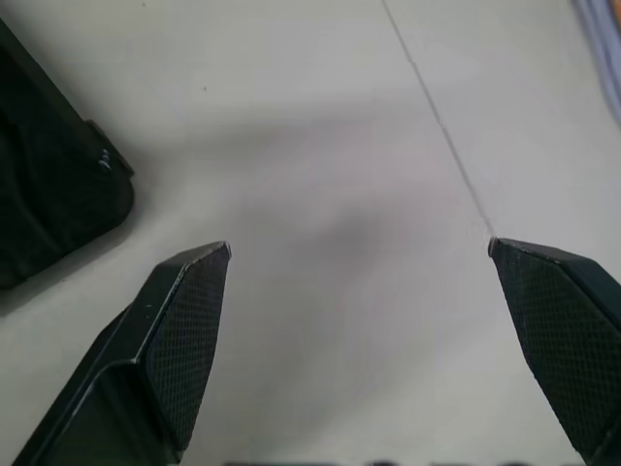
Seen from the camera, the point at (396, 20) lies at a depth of 30.9 cm.
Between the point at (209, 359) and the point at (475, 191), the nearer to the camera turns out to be the point at (209, 359).
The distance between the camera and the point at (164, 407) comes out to 6.3 cm.
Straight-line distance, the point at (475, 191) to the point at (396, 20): 15.3 cm.
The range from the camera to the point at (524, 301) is 8.6 cm.
